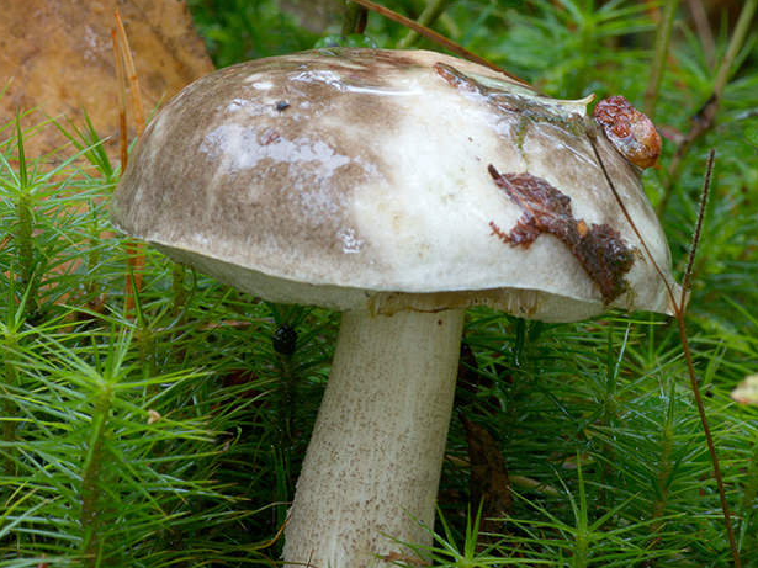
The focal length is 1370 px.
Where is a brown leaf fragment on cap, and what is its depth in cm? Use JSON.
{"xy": [565, 228], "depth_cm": 11.4}
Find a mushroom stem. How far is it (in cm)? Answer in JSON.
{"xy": [375, 463], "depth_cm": 13.1}
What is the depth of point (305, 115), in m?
0.115
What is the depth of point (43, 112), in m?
0.165
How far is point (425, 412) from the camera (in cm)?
13.2
